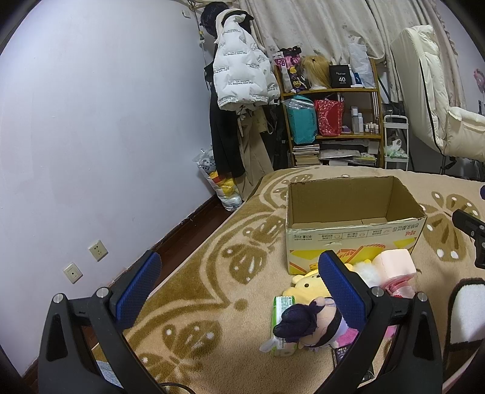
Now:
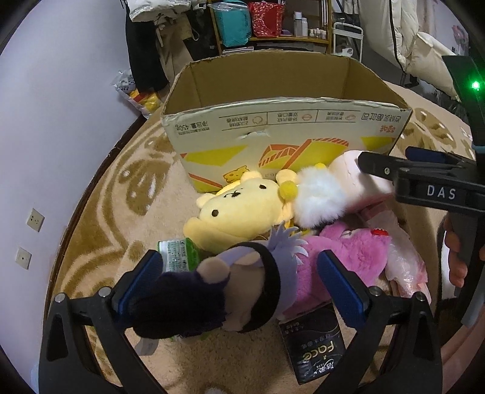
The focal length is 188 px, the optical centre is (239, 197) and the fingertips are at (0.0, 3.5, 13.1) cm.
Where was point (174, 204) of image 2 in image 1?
[272, 279]
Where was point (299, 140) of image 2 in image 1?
[356, 246]
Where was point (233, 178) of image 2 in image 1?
[315, 267]
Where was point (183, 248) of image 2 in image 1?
[290, 300]
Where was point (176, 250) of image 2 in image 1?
[286, 301]
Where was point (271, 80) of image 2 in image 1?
[342, 198]
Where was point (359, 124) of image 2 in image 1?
[392, 234]
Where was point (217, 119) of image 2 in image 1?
[317, 235]
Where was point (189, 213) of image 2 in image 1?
[282, 286]
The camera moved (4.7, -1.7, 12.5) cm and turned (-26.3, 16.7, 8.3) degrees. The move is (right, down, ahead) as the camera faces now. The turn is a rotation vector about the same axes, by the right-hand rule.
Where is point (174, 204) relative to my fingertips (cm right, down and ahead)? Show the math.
Same point in image 1: (272, 279)
Lens distortion: too large to triangulate
Depth by eye ~ 21.0 cm
Right of the camera ~ -7.7 cm
Down from the camera ~ 0.7 cm
From the fingertips = (right, down, depth) - fingertips = (-7.7, 0.7, 21.0) - (0.0, 3.5, 13.1) = (-7.7, -2.8, 7.9) cm
Would the fingertips close on that exact spot? no
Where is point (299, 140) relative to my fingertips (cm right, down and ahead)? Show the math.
Same point in image 1: (356, 246)
Lens distortion: too large to triangulate
Depth by eye ~ 15.3 cm
Right of the camera ~ 5.2 cm
Down from the camera ~ -5.0 cm
From the fingertips = (right, down, depth) - fingertips = (5.2, -5.0, 15.3) - (0.0, 3.5, 13.1) = (5.2, -8.5, 2.2) cm
Would the fingertips close on that exact spot? no
